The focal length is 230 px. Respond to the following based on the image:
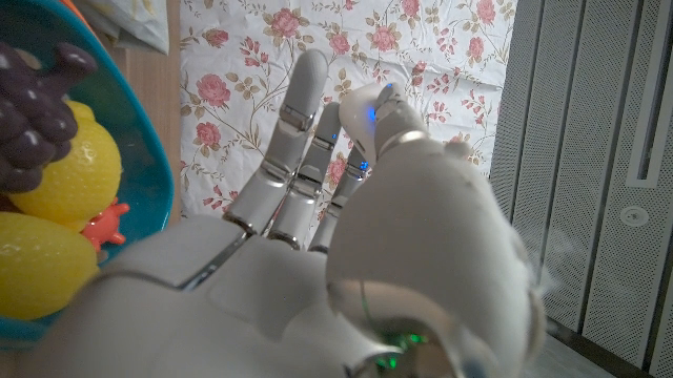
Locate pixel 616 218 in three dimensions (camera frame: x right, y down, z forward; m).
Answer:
(1.127, 0.084, 0.956)

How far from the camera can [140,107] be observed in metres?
0.196

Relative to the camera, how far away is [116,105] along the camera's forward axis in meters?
0.188

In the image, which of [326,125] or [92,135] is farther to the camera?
[92,135]

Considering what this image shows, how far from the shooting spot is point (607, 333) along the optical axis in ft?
3.165

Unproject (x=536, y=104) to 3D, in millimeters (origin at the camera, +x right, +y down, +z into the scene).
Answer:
(1078, -471, 1287)

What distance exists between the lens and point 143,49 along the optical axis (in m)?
0.302

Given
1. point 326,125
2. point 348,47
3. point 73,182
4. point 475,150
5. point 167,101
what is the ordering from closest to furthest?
point 326,125
point 73,182
point 167,101
point 348,47
point 475,150

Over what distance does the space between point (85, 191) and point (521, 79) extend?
72.35 inches

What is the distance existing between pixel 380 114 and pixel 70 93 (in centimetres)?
24.0

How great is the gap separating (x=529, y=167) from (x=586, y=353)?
83.9 cm

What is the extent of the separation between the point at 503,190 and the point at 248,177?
1.532m

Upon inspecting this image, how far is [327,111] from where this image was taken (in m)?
0.137

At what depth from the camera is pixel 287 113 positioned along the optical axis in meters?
0.101

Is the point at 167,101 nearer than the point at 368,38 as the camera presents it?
Yes

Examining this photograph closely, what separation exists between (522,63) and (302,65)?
1.793m

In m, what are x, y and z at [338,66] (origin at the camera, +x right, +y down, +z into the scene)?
(-0.008, -0.297, 0.575)

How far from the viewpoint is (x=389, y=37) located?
59.3 cm

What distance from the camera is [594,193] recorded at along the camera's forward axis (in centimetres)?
103.0

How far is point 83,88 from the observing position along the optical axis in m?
0.178

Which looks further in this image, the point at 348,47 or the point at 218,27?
the point at 348,47

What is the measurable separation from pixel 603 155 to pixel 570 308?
65.3 centimetres

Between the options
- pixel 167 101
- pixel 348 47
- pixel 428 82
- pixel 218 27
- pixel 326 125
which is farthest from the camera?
pixel 428 82
